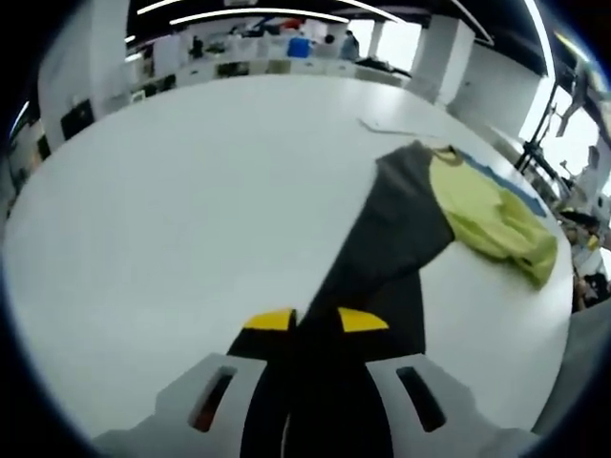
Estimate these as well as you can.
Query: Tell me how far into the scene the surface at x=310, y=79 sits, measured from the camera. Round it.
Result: 24 inches
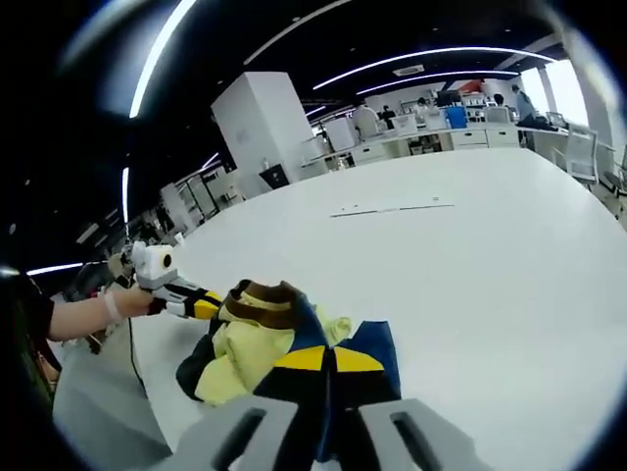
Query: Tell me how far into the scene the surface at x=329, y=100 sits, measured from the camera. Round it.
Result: 204 inches
